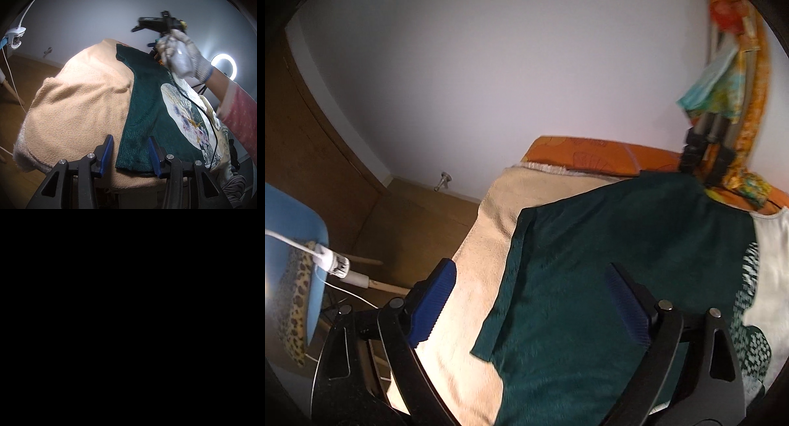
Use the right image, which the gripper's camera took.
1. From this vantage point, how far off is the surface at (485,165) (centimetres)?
~53.6 cm.
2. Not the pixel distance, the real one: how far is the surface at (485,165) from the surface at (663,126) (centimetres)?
~44.5 cm.
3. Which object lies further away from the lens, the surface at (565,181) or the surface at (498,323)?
The surface at (565,181).
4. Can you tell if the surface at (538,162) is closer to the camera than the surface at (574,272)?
No.
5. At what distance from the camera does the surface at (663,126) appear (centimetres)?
~22.5 cm.
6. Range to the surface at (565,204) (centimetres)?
~22.2 cm.
